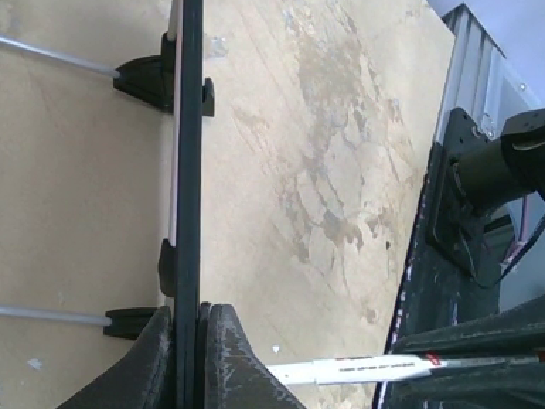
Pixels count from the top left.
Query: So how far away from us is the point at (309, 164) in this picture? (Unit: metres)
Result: I'd say 0.496 m.
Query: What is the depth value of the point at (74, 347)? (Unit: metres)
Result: The point at (74, 347) sits about 0.312 m away.
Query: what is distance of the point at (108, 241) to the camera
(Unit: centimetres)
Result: The point at (108, 241) sits about 34.8 cm away.
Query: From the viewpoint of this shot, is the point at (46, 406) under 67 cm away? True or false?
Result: True
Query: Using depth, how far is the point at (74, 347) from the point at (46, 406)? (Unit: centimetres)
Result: That's roughly 3.3 cm.
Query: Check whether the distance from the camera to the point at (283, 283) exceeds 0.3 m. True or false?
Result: True
